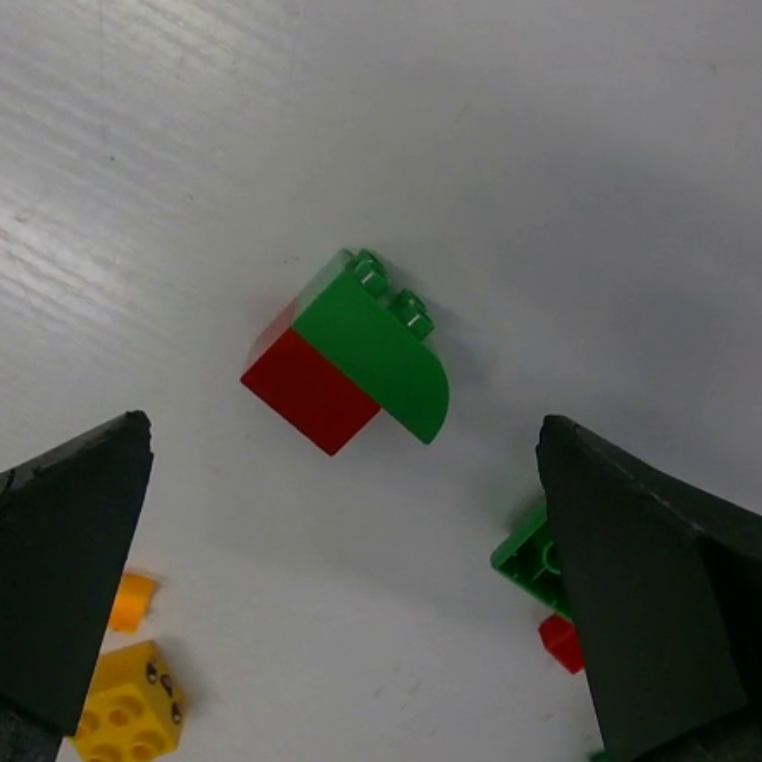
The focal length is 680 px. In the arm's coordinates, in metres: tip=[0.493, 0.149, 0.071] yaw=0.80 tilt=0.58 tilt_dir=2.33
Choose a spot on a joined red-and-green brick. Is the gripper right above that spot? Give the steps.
Joined red-and-green brick: at (352, 366)
Going straight down, the gripper lands at: (342, 392)
Offset right in the picture ~ 0.002 m
Offset up in the picture ~ 0.006 m
Picture right, in the arm's axes = (cos(yaw), sin(yaw)) = (cos(0.80), sin(0.80)) = (0.697, 0.717)
Picture up, in the arm's axes = (-sin(yaw), cos(yaw)) = (-0.717, 0.697)
Move = offset right * picture right + offset up * picture up = 0.002 * (0.697, 0.717) + 0.006 * (-0.717, 0.697) = (-0.003, 0.006) m
Target = tip + move = (0.493, 0.149) + (-0.003, 0.006) = (0.490, 0.155) m
Distance to move = sqrt((-0.003)**2 + 0.006**2) = 0.007 m
Lined up (within 0.02 m)? 0.007 < 0.02, so yes
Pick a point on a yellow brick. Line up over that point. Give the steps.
Yellow brick: at (128, 711)
Going straight down, the gripper lands at: (342, 392)
Offset right in the picture ~ -0.071 m
Offset up in the picture ~ -0.115 m
Picture right, in the arm's axes = (cos(yaw), sin(yaw)) = (cos(0.80), sin(0.80)) = (0.697, 0.717)
Picture up, in the arm's axes = (-sin(yaw), cos(yaw)) = (-0.717, 0.697)
Move = offset right * picture right + offset up * picture up = -0.071 * (0.697, 0.717) + (-0.115) * (-0.717, 0.697) = (0.033, -0.131) m
Target = tip + move = (0.493, 0.149) + (0.033, -0.131) = (0.526, 0.018) m
Distance to move = sqrt(0.033**2 + (-0.131)**2) = 0.135 m
Lined up already (within 0.02 m)? 0.135 >= 0.02, so no
